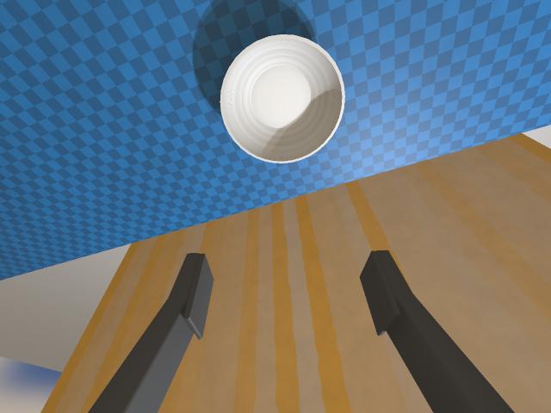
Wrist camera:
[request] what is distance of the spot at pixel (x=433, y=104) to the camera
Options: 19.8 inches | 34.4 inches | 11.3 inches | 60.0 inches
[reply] 11.3 inches
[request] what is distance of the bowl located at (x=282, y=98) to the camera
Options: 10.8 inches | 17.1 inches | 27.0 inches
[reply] 10.8 inches
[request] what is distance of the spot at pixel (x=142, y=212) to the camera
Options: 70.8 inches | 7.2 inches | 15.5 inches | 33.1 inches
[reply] 15.5 inches
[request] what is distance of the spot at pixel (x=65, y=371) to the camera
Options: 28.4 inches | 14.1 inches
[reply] 28.4 inches
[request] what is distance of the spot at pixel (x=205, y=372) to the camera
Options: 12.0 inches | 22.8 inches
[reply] 22.8 inches
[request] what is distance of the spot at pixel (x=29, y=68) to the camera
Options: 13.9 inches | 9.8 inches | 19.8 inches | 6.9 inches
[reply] 9.8 inches
